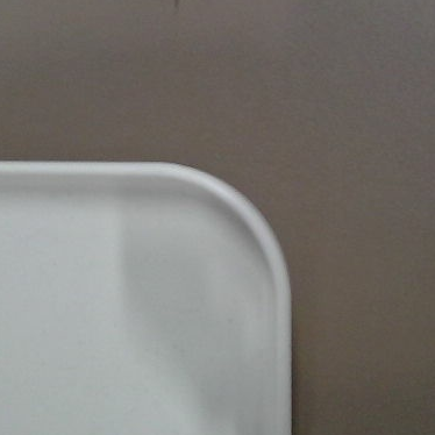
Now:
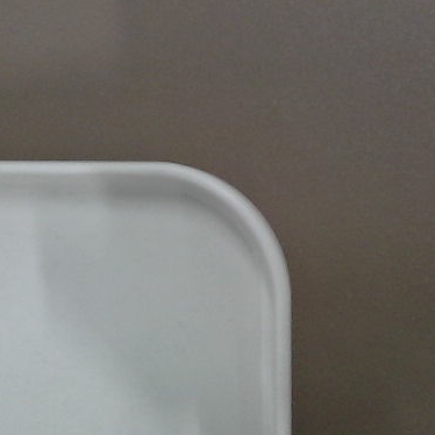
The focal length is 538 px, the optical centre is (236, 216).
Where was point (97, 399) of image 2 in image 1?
out of view
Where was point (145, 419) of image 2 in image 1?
out of view
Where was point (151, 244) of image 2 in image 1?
out of view
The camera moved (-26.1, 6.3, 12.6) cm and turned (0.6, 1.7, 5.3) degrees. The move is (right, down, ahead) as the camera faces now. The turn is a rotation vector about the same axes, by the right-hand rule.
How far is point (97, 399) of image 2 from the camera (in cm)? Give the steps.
Match in image 1: out of view, so can't triangulate
Depth by eye ~ 19.5 cm
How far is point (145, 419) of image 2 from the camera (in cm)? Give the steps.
Match in image 1: out of view, so can't triangulate
Depth by eye ~ 19.2 cm
